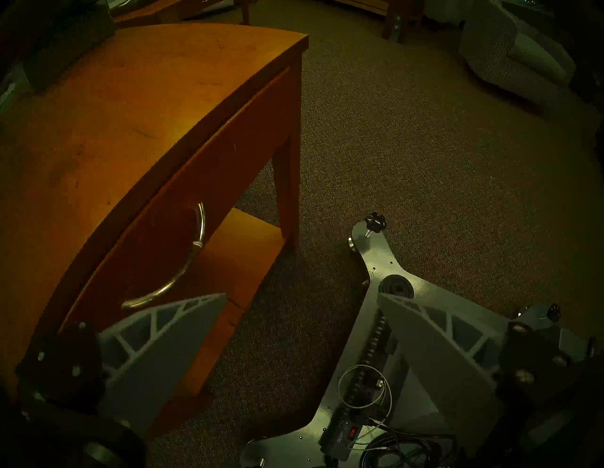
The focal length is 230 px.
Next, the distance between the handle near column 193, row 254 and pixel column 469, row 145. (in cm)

136.5

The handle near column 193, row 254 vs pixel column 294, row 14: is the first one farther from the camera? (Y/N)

N

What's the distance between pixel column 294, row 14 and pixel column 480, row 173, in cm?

216.7

